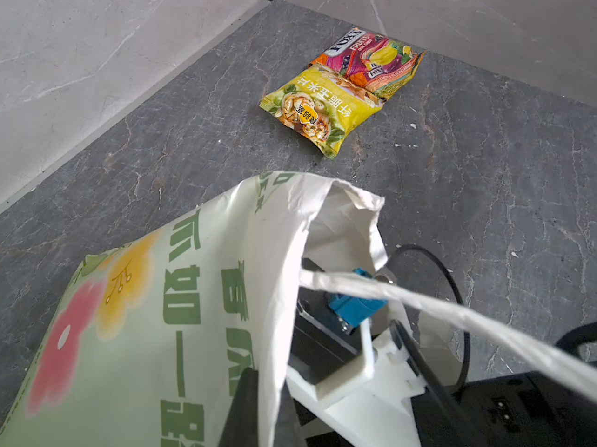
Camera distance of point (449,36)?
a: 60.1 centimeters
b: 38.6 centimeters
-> a
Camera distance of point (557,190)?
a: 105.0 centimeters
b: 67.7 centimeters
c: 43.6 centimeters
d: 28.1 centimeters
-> c
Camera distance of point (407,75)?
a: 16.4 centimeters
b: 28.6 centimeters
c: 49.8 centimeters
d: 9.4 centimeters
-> c
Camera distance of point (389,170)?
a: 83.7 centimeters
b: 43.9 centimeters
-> b
